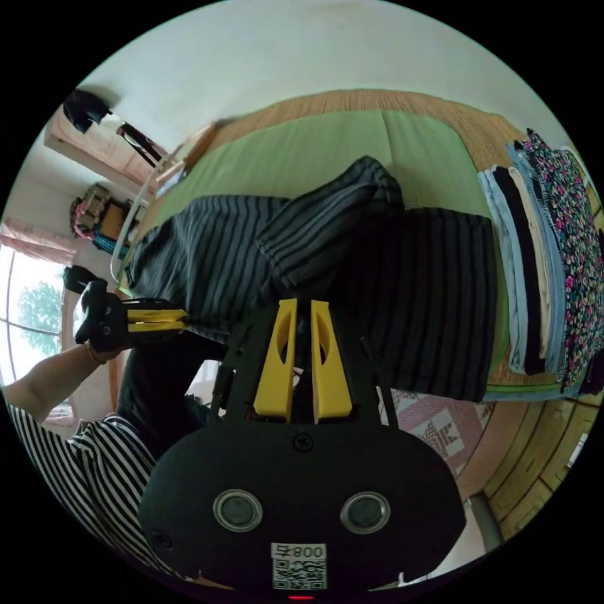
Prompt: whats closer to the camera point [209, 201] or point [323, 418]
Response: point [323, 418]

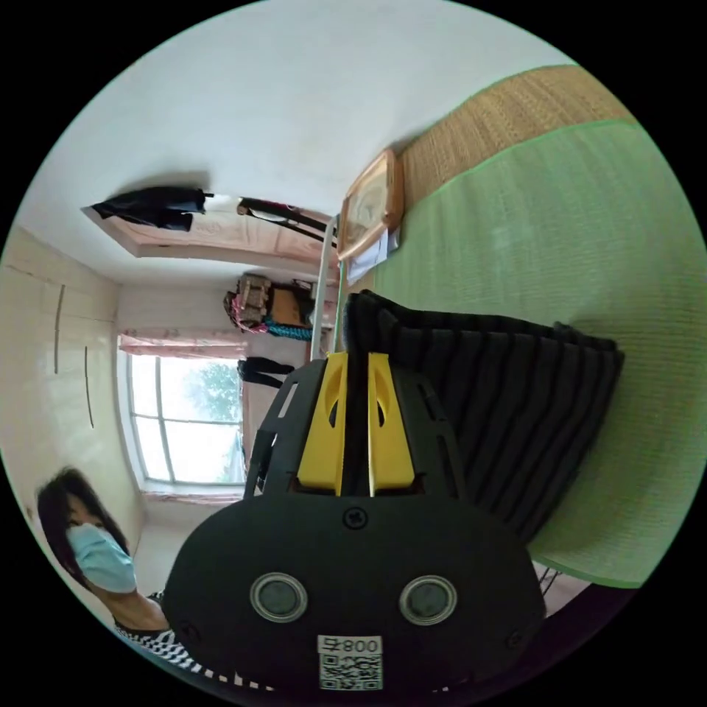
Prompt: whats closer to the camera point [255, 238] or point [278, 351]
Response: point [255, 238]

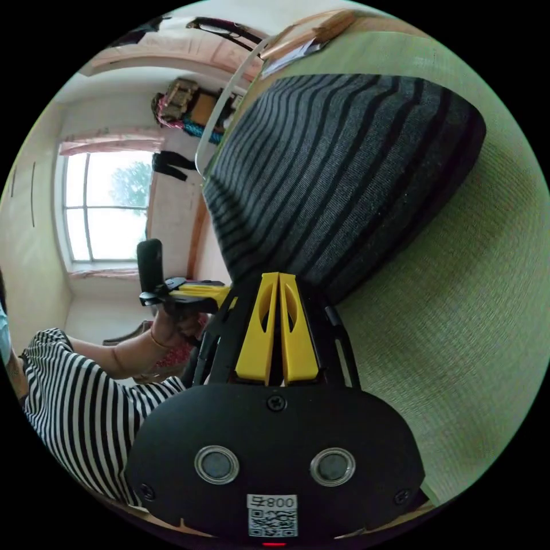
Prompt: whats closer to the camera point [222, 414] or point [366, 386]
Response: point [222, 414]

